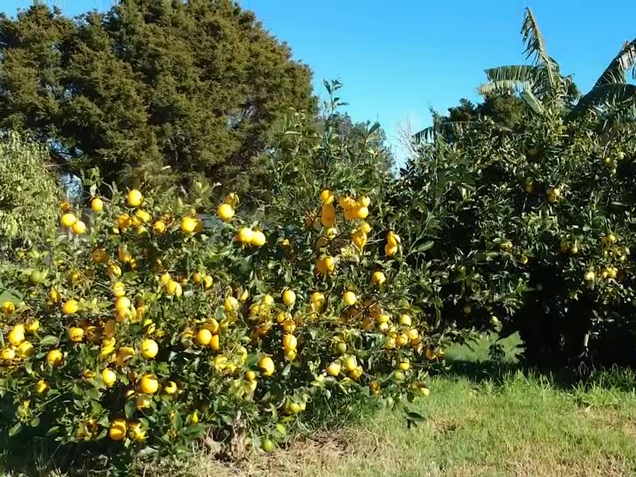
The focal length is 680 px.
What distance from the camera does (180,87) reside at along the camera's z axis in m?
24.9

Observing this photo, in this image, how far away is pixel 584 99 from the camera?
1303 cm

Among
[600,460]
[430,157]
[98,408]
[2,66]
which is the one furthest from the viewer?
[2,66]

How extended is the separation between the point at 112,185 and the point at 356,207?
1147mm

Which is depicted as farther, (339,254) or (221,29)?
(221,29)

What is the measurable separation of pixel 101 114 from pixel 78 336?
2221cm

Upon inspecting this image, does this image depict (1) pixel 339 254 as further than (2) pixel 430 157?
No

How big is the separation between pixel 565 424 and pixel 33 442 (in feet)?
9.81

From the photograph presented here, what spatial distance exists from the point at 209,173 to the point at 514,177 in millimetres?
22341

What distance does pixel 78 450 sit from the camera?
348 centimetres

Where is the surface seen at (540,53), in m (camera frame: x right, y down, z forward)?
(4.36, -3.63, 13.03)

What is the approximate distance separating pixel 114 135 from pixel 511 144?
68.2 ft

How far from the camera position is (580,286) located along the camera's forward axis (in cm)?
434

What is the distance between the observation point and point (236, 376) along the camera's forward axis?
293cm

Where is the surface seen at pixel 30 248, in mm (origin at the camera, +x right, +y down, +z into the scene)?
(-1358, 49, 3289)

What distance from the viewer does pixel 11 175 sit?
733 inches

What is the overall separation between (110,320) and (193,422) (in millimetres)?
569

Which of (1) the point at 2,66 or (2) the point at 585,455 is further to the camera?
(1) the point at 2,66

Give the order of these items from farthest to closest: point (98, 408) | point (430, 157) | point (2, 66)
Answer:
point (2, 66) > point (430, 157) > point (98, 408)

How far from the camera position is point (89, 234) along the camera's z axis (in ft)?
10.6

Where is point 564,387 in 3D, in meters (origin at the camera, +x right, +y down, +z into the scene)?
(1.73, 1.04, 4.66)

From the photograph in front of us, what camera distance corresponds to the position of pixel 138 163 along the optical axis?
23.5 metres

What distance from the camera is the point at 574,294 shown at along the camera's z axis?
4.30m
